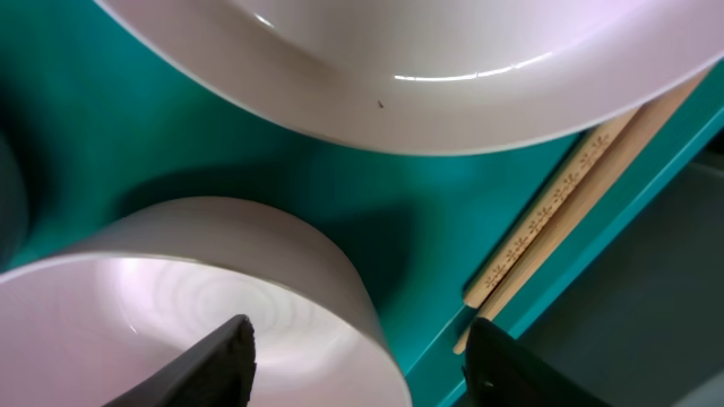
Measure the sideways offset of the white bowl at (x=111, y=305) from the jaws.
left: 8.6 centimeters
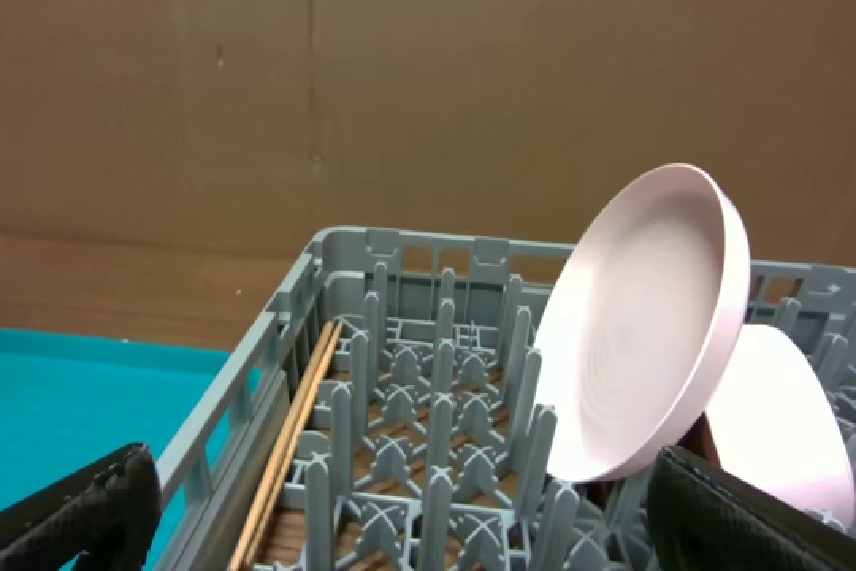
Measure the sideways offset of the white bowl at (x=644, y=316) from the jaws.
right: 13.5 centimeters
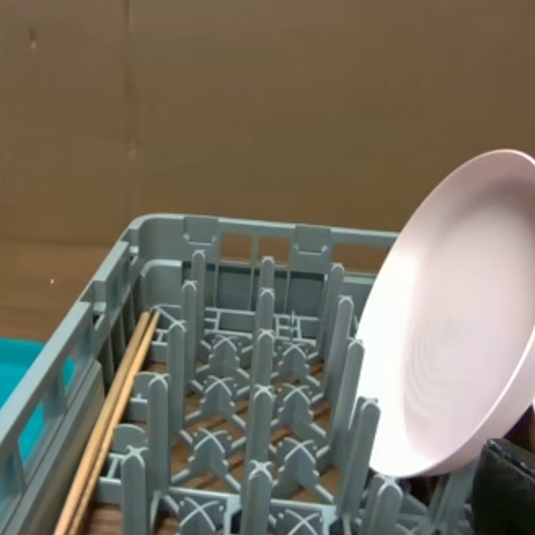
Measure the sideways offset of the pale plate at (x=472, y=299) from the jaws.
right: 13.6 centimeters
